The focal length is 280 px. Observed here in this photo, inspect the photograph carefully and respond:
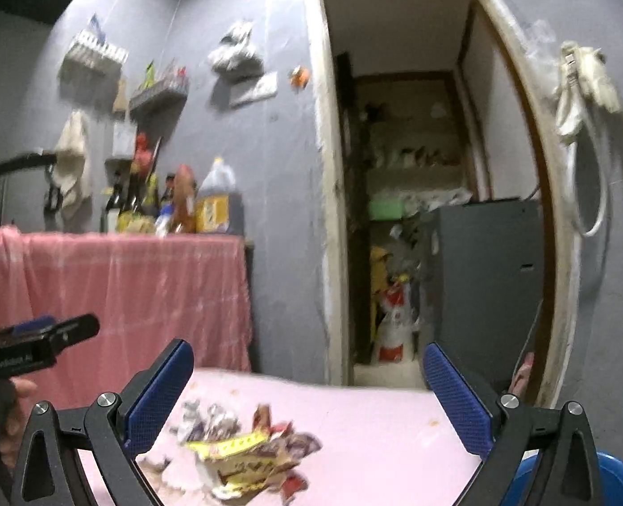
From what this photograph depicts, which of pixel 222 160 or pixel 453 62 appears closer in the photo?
pixel 222 160

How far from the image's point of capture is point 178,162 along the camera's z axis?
87.3 centimetres

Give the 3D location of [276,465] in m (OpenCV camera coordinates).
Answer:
(-0.028, 0.176, 0.176)

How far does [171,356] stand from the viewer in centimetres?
8.8

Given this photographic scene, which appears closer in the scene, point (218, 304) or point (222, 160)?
point (218, 304)

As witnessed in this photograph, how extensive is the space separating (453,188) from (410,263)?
27.82 inches

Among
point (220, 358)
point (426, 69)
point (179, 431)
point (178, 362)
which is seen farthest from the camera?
point (426, 69)

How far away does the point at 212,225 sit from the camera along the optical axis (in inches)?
28.65

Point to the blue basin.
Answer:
(611, 482)

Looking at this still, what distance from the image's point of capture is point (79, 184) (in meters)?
0.621

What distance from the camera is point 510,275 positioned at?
2.941 ft

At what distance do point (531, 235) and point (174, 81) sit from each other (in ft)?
5.047

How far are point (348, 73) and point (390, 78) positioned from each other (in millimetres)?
555

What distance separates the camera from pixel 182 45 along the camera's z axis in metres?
0.888

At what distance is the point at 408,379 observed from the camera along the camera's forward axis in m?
1.290

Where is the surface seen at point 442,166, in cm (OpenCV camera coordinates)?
(96.9, -64.1, 178.8)

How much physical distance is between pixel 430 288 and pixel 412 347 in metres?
0.531

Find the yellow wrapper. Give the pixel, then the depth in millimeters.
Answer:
(236,455), 169 millimeters

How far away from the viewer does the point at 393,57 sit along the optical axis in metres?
1.626
